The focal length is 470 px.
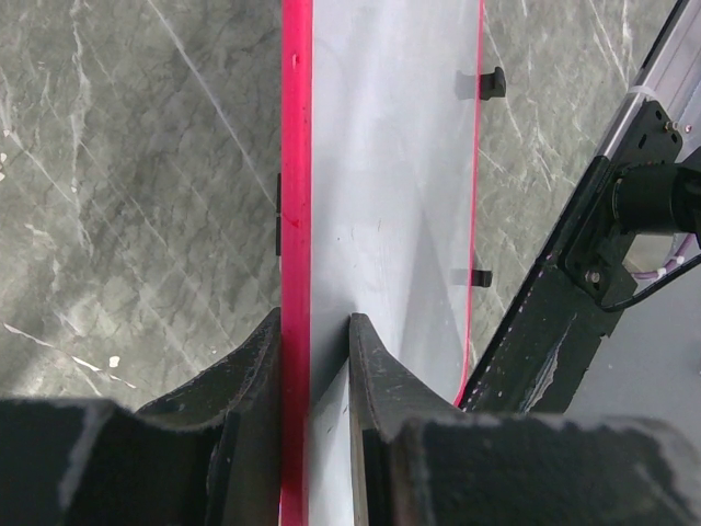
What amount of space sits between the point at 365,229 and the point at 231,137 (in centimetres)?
18.5

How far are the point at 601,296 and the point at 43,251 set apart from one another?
465 millimetres

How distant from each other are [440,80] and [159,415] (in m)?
0.211

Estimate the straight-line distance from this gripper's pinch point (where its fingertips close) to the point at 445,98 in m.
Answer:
0.148

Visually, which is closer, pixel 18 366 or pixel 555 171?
pixel 18 366

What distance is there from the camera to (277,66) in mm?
311

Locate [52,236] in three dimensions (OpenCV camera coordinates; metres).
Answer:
(-0.170, -0.015, 0.264)

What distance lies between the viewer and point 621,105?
1.526 feet

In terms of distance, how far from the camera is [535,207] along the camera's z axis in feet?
1.395

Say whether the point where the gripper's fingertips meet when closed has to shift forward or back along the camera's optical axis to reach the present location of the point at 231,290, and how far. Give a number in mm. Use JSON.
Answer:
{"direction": "forward", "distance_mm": 164}

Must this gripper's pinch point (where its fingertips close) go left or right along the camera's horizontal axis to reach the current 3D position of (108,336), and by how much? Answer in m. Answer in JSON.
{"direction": "left", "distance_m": 0.138}

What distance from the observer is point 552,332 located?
44.5 centimetres

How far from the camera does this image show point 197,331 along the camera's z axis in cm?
30.6

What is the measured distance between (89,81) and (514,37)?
0.326 metres

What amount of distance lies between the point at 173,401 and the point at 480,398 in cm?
38.0

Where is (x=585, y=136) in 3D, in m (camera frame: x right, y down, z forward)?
(0.220, -0.119, 0.445)

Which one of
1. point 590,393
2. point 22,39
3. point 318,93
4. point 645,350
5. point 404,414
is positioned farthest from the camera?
point 645,350

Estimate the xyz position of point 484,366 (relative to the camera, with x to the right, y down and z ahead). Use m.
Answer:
(0.118, 0.091, 0.417)

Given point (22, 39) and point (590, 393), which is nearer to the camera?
point (22, 39)

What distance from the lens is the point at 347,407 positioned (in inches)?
5.82

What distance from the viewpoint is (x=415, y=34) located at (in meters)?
0.194

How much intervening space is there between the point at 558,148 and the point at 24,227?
16.40 inches

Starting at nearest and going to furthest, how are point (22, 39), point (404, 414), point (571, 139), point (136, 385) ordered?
point (404, 414) → point (22, 39) → point (136, 385) → point (571, 139)

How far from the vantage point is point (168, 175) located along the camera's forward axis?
28.8 centimetres

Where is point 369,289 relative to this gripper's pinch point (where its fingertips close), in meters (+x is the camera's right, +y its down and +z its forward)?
(0.015, -0.009, 0.009)

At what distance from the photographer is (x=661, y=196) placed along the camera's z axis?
40.9cm
